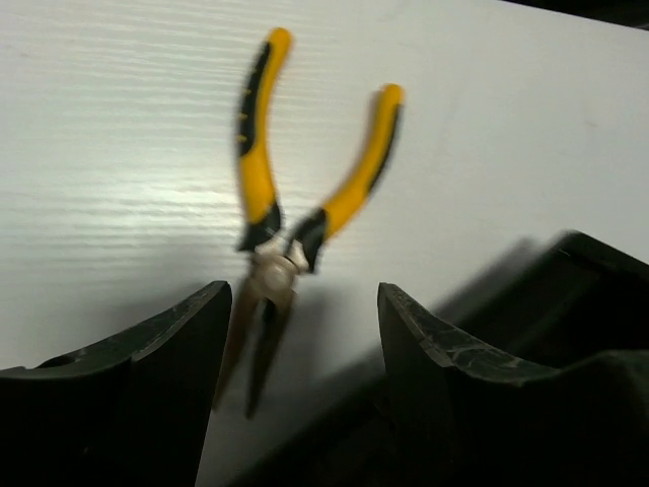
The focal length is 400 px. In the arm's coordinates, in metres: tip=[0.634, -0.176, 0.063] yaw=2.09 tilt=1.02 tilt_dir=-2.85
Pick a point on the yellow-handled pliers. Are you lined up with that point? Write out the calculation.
Yellow-handled pliers: pixel (272, 266)
Spot straight below the gripper: (286, 291)
Offset right in the image ≈ -0.007 m
Offset up in the image ≈ 0.011 m
Image right, in the arm's axes = (cos(yaw), sin(yaw)) = (cos(2.09), sin(2.09)) = (-0.496, 0.868)
Image up, in the arm's axes = (-sin(yaw), cos(yaw)) = (-0.868, -0.496)
Move = offset right × image right + offset up × image up = -0.007 × (-0.496, 0.868) + 0.011 × (-0.868, -0.496) = (-0.006, -0.012) m
New position = tip + move = (0.634, -0.176) + (-0.006, -0.012) = (0.628, -0.188) m
Length of the move = √((-0.006)² + (-0.012)²) = 0.013 m
Lined up (within 0.02 m)? 0.013 < 0.02, so yes
